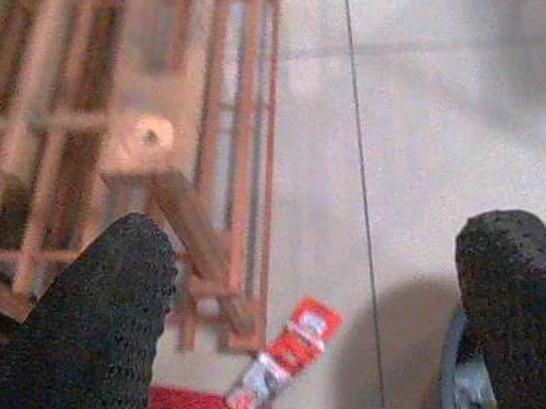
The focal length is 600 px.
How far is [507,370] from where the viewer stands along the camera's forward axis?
0.083 meters

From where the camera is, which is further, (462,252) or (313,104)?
(313,104)

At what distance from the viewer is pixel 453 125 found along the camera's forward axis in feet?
2.506

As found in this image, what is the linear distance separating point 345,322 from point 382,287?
0.199 feet

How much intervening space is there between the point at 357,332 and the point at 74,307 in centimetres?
61.4

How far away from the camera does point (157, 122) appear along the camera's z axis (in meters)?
0.276

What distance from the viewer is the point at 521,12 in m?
0.831

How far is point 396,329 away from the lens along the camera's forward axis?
66.1cm

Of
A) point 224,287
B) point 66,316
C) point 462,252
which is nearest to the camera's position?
point 66,316

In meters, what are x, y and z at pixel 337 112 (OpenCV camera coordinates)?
(0.085, -0.123, 0.788)

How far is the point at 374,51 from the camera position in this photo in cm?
82.3

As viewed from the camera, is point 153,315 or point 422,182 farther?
point 422,182

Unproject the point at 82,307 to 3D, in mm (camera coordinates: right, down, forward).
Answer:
(-24, 13, 75)

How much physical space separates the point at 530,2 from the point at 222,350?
649mm

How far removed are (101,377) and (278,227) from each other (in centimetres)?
65.7

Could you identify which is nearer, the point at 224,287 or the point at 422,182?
the point at 224,287

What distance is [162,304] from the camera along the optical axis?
0.096 metres

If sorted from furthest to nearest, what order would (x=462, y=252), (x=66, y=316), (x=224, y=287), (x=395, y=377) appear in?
(x=395, y=377) → (x=224, y=287) → (x=462, y=252) → (x=66, y=316)

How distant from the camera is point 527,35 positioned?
81.4 centimetres

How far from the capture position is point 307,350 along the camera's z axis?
0.650 metres

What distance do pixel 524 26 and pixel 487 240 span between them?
833 mm

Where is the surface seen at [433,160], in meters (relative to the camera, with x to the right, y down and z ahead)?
(0.203, -0.055, 0.747)

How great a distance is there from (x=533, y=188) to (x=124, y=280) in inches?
28.20
